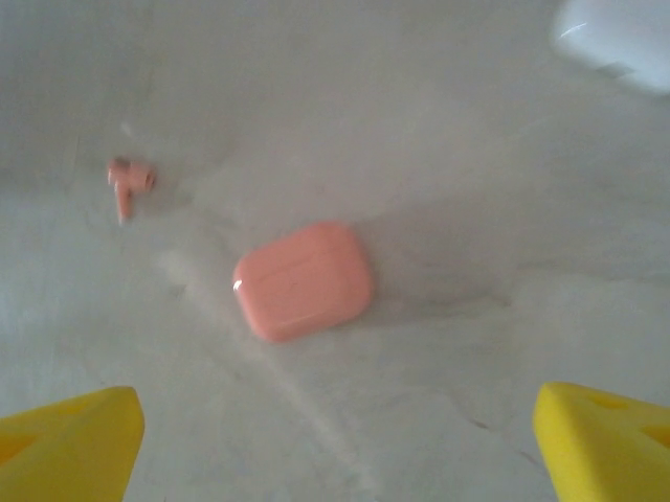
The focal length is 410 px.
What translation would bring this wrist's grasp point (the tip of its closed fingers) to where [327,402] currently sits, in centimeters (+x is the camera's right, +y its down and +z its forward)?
(-0.3, 3.6, 10.2)

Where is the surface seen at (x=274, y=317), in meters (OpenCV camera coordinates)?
(-0.024, 0.028, 0.179)

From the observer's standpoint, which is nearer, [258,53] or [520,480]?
[520,480]

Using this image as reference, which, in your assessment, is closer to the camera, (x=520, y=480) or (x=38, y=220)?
(x=520, y=480)

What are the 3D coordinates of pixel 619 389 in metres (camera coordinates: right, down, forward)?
(0.117, 0.056, 0.165)

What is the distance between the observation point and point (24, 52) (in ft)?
0.77

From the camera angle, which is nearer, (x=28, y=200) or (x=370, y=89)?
(x=370, y=89)

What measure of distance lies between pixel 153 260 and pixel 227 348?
0.202ft

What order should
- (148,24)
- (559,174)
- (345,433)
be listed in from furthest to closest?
(148,24), (345,433), (559,174)

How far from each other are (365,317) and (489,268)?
0.06 metres

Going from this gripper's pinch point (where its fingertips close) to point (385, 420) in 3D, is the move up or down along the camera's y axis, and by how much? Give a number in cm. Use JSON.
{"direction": "down", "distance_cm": 4.2}

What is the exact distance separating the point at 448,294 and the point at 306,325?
0.209 ft

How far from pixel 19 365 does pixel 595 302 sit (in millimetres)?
304

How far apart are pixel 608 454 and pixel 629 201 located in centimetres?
13.0

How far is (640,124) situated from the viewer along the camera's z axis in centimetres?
16.1

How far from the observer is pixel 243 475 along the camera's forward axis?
0.21 meters

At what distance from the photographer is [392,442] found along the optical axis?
0.19 meters

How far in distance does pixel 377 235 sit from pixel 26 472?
149mm

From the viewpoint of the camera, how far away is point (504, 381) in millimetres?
176

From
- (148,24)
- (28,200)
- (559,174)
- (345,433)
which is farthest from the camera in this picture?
(28,200)

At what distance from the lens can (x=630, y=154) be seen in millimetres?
162

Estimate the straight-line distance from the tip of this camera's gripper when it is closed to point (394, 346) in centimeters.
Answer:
9.8

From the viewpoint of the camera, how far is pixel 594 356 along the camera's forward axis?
16.7 centimetres

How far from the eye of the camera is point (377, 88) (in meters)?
0.19

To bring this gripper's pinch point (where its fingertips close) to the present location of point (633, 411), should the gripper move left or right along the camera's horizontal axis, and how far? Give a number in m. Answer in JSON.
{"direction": "right", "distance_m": 0.053}

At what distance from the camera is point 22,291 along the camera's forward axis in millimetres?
238

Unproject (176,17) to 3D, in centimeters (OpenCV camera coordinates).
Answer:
(-7.9, -12.2, 21.1)
